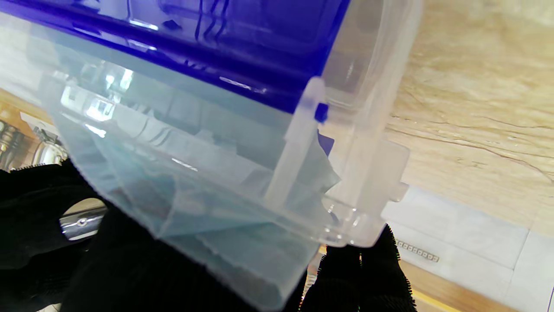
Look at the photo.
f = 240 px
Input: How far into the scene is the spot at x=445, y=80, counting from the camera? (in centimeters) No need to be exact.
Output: About 9 centimeters
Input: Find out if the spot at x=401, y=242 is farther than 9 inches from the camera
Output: Yep
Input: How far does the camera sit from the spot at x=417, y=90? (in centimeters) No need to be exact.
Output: About 11 centimeters
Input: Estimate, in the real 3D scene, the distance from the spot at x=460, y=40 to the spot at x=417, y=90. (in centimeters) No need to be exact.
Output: About 4 centimeters
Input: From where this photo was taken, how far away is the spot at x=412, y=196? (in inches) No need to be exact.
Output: About 14 inches
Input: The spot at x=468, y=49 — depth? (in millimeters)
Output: About 75 millimeters
